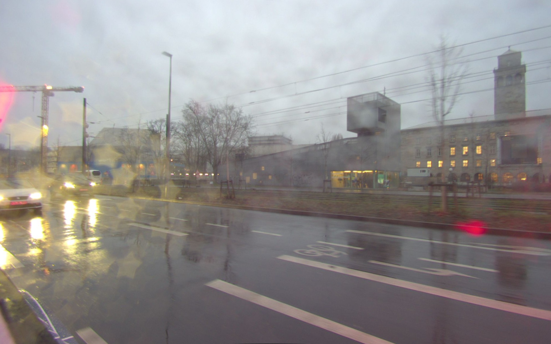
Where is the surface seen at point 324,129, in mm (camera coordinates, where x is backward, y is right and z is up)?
(-23741, 4428, 3379)

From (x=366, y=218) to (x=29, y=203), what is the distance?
13638 millimetres

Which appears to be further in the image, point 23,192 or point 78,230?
point 23,192

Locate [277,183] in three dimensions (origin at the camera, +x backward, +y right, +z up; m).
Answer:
(-52.69, 1.20, -2.19)

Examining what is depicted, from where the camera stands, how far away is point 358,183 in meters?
36.5

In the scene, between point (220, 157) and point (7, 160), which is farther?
point (220, 157)

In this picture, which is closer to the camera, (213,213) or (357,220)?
(357,220)

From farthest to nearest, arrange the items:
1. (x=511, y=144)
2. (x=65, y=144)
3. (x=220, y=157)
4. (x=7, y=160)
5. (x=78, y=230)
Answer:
(x=220, y=157) → (x=7, y=160) → (x=511, y=144) → (x=65, y=144) → (x=78, y=230)

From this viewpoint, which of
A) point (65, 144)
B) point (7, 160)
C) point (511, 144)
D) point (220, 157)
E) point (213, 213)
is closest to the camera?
point (213, 213)

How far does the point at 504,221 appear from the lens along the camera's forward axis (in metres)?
7.67

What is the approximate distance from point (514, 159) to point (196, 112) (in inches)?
2279

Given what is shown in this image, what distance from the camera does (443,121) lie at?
30.1 ft

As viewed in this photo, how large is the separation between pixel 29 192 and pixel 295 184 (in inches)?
1586

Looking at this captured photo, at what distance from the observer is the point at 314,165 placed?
155 ft

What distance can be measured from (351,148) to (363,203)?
30.9 meters

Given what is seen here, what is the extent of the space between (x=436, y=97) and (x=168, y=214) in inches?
589

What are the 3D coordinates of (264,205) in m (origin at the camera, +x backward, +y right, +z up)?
(-12.98, -0.32, -1.51)

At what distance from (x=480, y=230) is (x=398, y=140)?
4268 centimetres

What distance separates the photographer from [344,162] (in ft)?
143

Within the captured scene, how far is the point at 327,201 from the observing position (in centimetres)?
1445

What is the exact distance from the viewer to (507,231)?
6.75 metres

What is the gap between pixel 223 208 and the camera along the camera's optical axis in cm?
1293

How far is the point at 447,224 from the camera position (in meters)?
7.50
